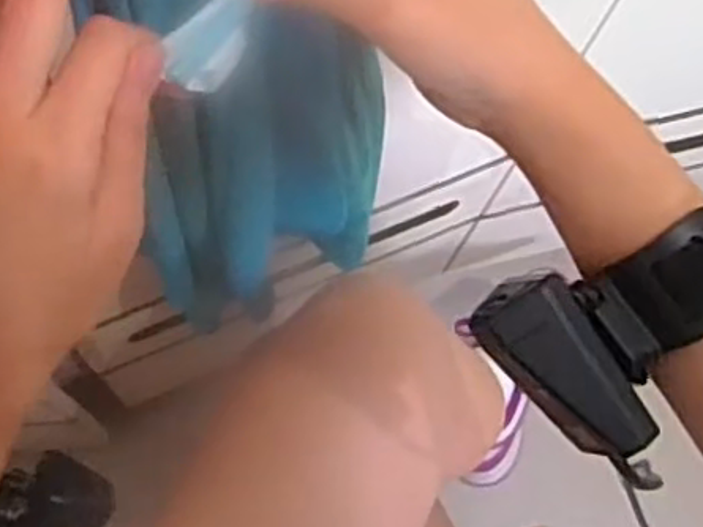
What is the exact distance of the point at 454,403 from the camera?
56.7 centimetres

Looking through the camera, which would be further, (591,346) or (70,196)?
(591,346)

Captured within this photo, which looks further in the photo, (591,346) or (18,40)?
(591,346)

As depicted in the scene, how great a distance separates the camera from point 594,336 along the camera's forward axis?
1.113 ft

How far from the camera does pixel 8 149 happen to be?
275 mm

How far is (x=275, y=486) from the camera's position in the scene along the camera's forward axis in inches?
19.34

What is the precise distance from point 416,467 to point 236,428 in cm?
10.2

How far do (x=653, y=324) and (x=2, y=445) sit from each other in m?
0.225

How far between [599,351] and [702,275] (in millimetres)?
42

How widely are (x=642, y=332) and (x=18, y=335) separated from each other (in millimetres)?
210

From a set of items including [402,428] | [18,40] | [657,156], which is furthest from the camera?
[402,428]

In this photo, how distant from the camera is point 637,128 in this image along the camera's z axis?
340mm

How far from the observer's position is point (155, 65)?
30.1 cm

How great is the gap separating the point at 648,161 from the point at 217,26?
152 millimetres

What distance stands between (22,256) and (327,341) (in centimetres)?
23.8

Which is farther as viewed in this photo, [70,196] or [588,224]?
[588,224]

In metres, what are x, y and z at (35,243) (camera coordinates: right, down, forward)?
(-0.097, -0.006, 0.284)

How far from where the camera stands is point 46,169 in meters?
0.276

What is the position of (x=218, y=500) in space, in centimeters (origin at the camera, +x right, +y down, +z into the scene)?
(-7.0, 12.3, 49.2)

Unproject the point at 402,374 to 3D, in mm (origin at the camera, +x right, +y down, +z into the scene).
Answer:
(25, 58, 503)

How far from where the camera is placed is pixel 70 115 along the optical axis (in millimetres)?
277

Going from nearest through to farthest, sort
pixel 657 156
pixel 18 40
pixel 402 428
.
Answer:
pixel 18 40 → pixel 657 156 → pixel 402 428

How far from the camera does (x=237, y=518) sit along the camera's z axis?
491 mm
